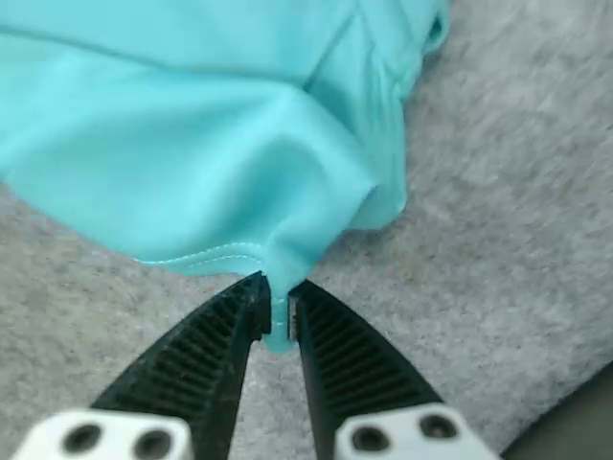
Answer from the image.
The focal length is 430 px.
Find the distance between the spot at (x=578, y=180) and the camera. roughly 13.5 cm
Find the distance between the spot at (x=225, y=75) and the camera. roughly 11.7 cm
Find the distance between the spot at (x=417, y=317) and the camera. roughly 15.8 cm
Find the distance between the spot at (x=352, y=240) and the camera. roughly 14.6 cm
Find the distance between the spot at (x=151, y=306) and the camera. roughly 15.9 cm
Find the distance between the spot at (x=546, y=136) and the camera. roughly 13.0 cm
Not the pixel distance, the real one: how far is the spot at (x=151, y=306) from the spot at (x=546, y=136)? roughly 14.2 cm
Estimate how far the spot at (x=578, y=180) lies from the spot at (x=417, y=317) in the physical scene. roughly 6.8 cm
